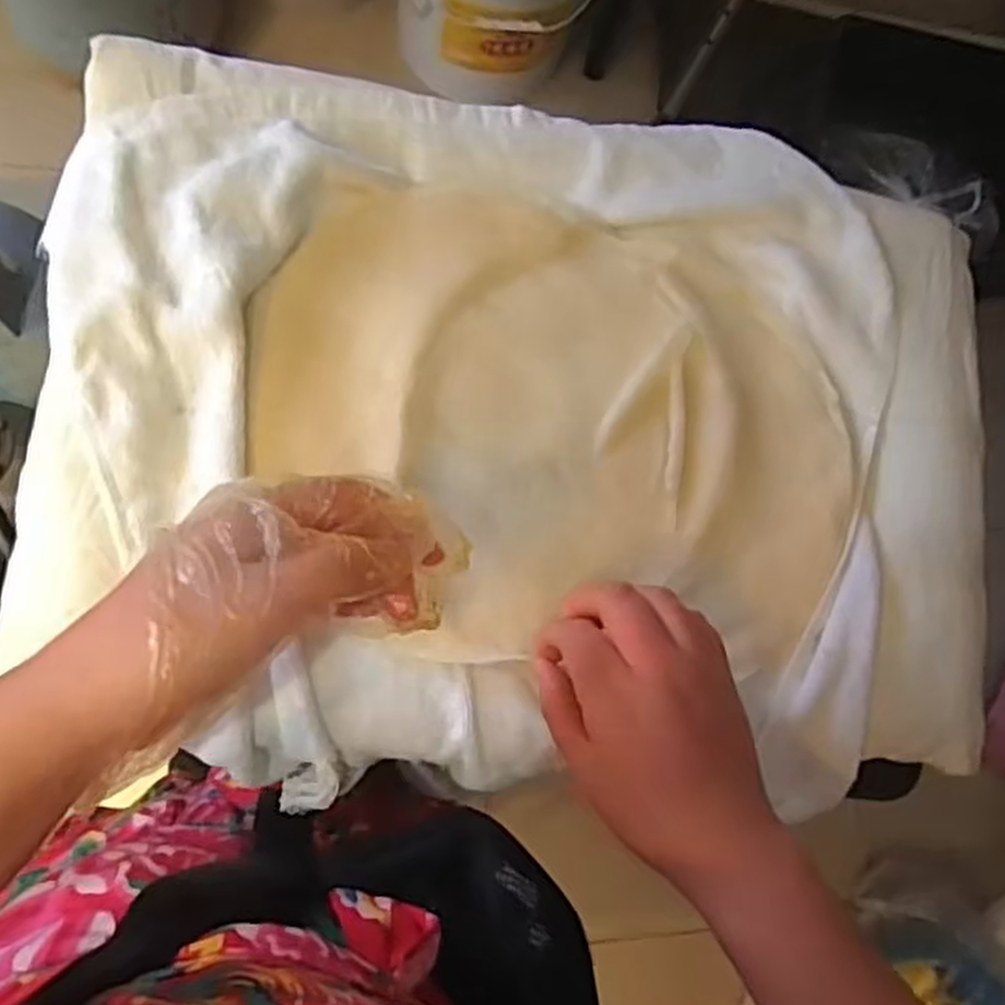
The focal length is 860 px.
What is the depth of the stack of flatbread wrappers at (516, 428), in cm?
46.0
